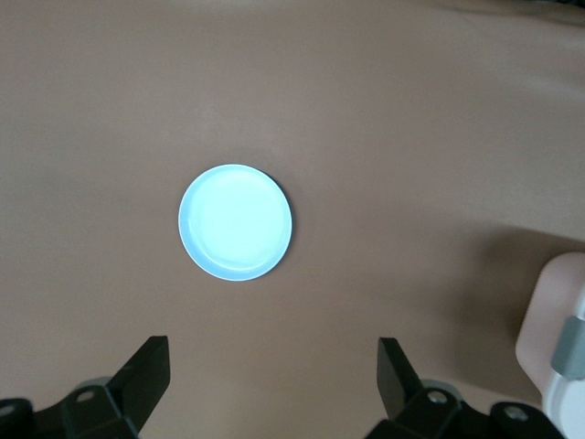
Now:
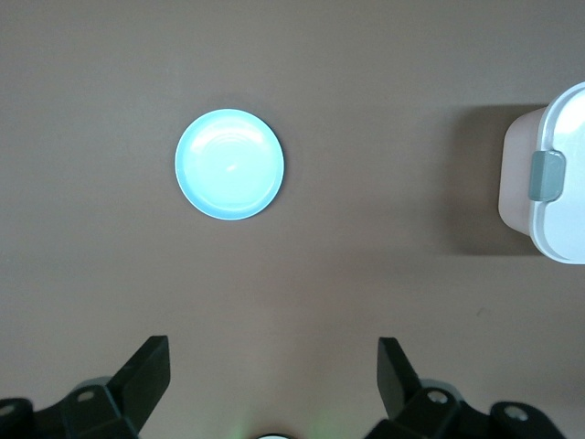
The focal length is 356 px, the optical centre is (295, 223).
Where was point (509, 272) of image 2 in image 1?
hidden
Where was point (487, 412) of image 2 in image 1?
on the gripper
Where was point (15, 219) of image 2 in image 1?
[17, 218]
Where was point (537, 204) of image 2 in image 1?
[558, 376]
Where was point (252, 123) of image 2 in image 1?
[268, 186]
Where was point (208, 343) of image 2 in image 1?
[171, 393]
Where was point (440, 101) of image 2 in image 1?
[477, 211]
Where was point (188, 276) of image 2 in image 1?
[168, 320]
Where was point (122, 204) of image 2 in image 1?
[121, 231]
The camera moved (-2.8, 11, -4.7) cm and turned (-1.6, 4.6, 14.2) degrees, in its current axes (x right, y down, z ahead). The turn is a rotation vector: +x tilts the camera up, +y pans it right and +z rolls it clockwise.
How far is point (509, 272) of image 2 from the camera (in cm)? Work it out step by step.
In image 1: hidden, so can't triangulate
Depth ≈ 63.5 cm
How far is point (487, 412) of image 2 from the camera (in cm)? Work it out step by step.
In image 1: it moves with the camera, so can't triangulate
Depth ≈ 66.1 cm
